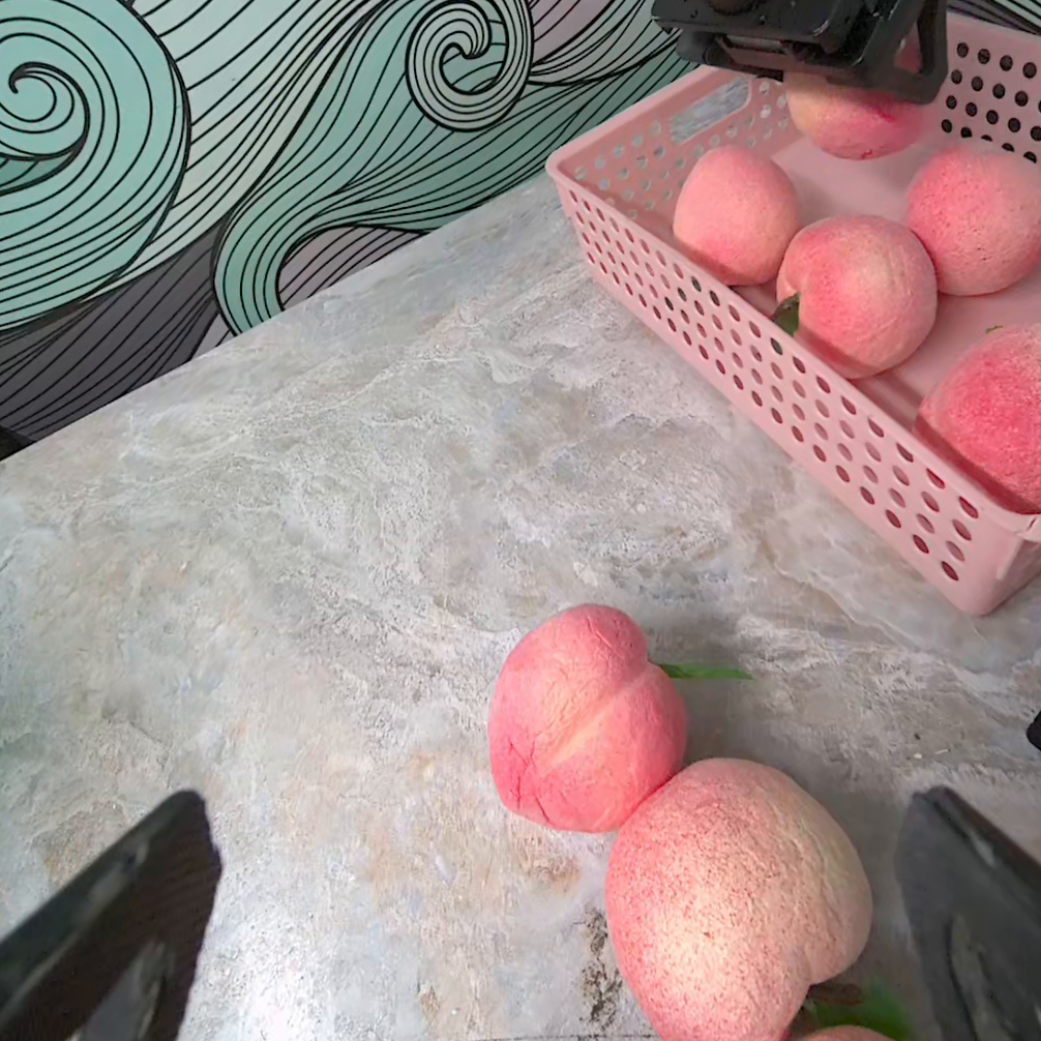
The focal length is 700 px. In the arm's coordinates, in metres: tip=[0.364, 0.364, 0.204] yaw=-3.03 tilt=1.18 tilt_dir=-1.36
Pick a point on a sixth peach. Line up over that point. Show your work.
Sixth peach: pixel (850, 120)
Where the gripper would land: (664, 955)
Error right in the image: about 0.124 m
Error up in the image: about 0.296 m
Image right, in the arm's axes = (cos(yaw), sin(yaw)) = (cos(-3.03), sin(-3.03)) = (-0.994, -0.111)
Image up, in the arm's axes = (-sin(yaw), cos(yaw)) = (0.111, -0.994)
Move = error right * image right + error up * image up = 0.124 * (-0.994, -0.111) + 0.296 * (0.111, -0.994) = (-0.090, -0.308) m
Goal = tip + move = (0.364, 0.364) + (-0.090, -0.308) = (0.274, 0.056) m
Distance to move = sqrt((-0.090)^2 + (-0.308)^2) = 0.321 m
Already lined up (within 0.02 m)? 0.321 >= 0.02, so no
